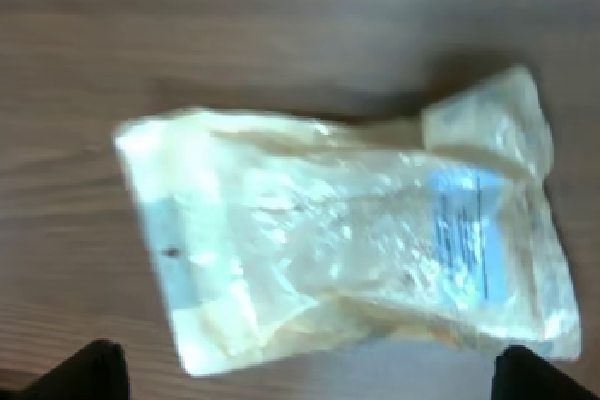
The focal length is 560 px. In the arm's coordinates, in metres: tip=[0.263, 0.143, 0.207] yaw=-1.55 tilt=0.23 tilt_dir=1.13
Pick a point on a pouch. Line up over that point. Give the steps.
Pouch: at (354, 265)
Where the gripper would land: (399, 107)
Gap right in the picture: about -0.017 m
Gap up in the picture: about -0.074 m
Picture right, in the arm's axes = (cos(yaw), sin(yaw)) = (cos(-1.55), sin(-1.55)) = (0.021, -1.000)
Picture up, in the arm's axes = (-sin(yaw), cos(yaw)) = (1.000, 0.021)
Move = gap right * picture right + gap up * picture up = -0.017 * (0.021, -1.000) + (-0.074) * (1.000, 0.021) = (-0.074, 0.015) m
New position = tip + move = (0.263, 0.143) + (-0.074, 0.015) = (0.189, 0.158) m
Length of the move = sqrt((-0.074)^2 + 0.015^2) = 0.076 m
Lined up to begin with (within 0.02 m)? 0.076 >= 0.02, so no
